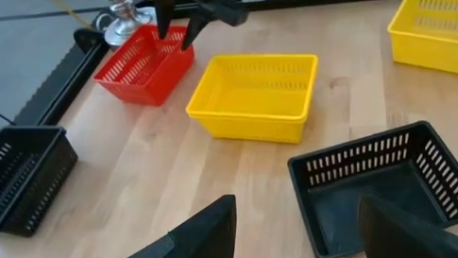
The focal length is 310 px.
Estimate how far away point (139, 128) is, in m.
0.479
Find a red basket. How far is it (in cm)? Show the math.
Position in the image: (145, 68)
Endpoints: (120, 98), (183, 26)
Size in the image = sqrt((183 - 120)^2 + (98 - 26)^2) = 96 px
Real size: about 16.4 cm
Distance = focal length * real size / size in the image = 310 * 16.4 / 96 = 53.0 cm
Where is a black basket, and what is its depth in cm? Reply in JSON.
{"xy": [17, 174], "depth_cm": 45.5}
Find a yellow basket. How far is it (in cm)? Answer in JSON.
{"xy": [456, 31], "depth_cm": 46.3}
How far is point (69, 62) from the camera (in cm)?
61.3
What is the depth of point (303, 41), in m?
0.528
